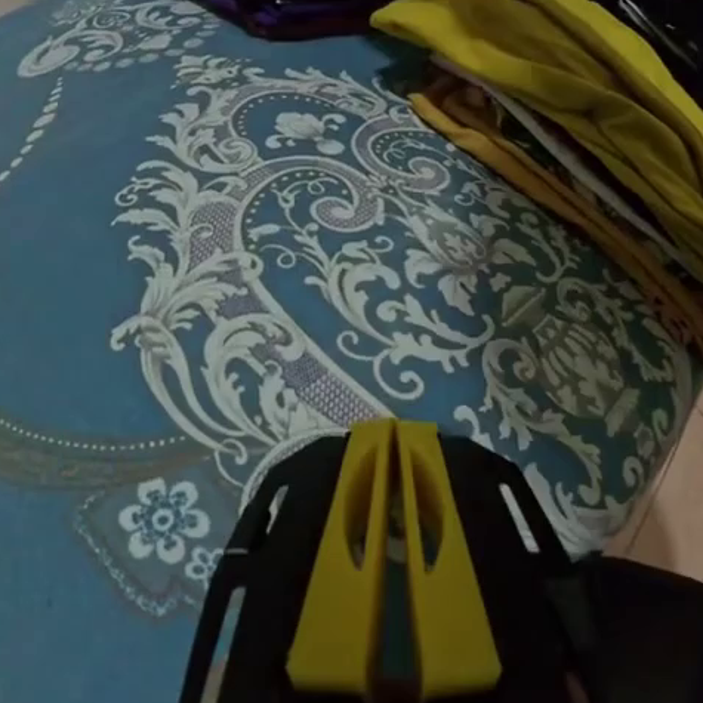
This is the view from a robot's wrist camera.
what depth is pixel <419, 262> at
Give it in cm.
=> Around 29.7 cm
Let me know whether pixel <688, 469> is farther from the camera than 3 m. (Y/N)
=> N
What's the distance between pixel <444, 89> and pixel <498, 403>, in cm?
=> Around 32.9 cm
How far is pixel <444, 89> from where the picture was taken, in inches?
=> Around 15.1 in
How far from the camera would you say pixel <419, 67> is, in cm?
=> Around 41.0 cm
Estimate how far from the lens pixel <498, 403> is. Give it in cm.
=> Around 25.2 cm
